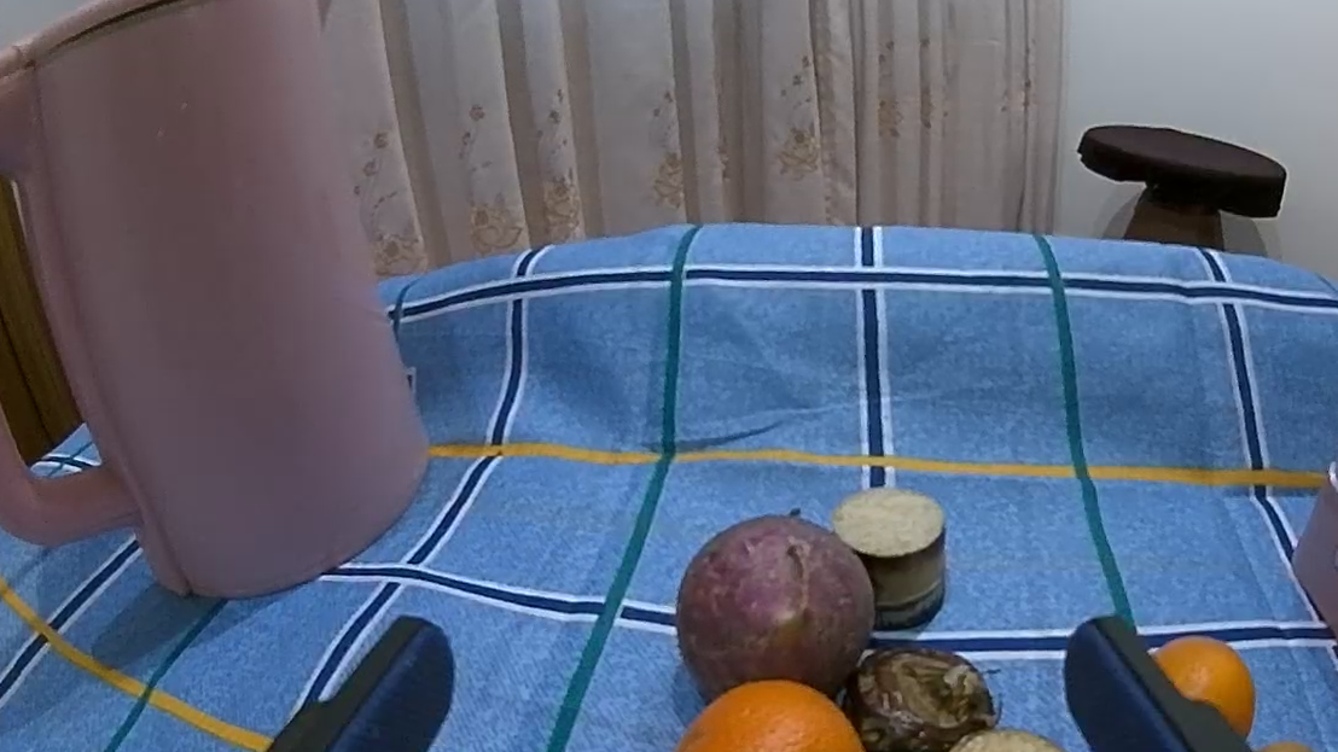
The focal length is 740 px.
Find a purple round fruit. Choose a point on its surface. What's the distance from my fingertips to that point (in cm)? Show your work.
Where the fingertips would meet: at (754, 605), depth ≈ 13.1 cm
Purple round fruit: at (773, 598), depth ≈ 16.1 cm
Forward = object depth - fingertip depth = 16.1 - 13.1 = 3.0 cm
Right of the fingertips ≈ 0.4 cm
Down from the fingertips ≈ 0.6 cm
Distance = √(forward² + right² + down²) = √(3.0² + 0.4² + 0.6²) = 3.1 cm
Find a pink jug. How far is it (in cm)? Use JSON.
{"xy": [169, 145], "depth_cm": 15.7}
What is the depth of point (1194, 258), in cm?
27.8
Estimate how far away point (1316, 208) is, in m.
1.810
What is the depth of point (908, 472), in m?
0.259
